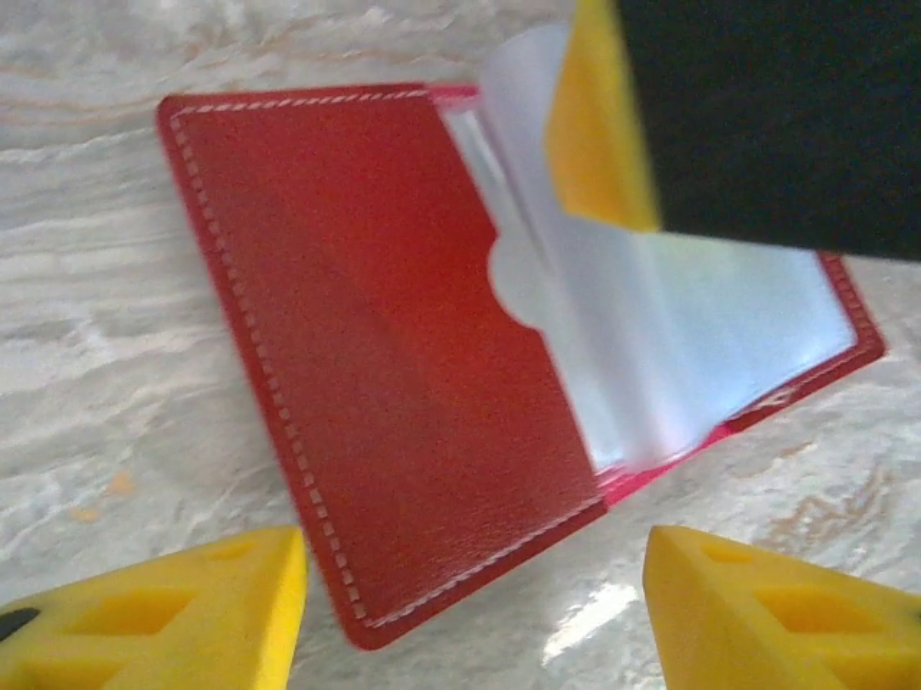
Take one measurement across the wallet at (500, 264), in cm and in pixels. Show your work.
Actual size: about 10.4 cm
Opposite edges: (408, 83), (621, 499)
Apparent size = sqrt((621 - 408)^2 + (499 - 83)^2) = 467 px
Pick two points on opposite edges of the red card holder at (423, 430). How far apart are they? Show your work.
Actual size: about 10.8 cm
Opposite edges: (235, 93), (518, 562)
Apparent size = sqrt((518 - 235)^2 + (562 - 93)^2) = 548 px
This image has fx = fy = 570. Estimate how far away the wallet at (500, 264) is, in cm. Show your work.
Distance = focal length * actual size / apparent size = 570 * 10.4 / 467 = 12.7 cm
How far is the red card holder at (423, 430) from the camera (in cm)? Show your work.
Distance = focal length * actual size / apparent size = 570 * 10.8 / 548 = 11.2 cm
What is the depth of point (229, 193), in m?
0.106
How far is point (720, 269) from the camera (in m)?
0.141
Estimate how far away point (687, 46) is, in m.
0.066
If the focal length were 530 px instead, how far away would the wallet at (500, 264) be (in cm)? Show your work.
Distance = focal length * actual size / apparent size = 530 * 10.4 / 467 = 11.8 cm
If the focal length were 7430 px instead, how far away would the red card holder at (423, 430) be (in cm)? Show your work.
Distance = focal length * actual size / apparent size = 7430 * 10.8 / 548 = 146.4 cm
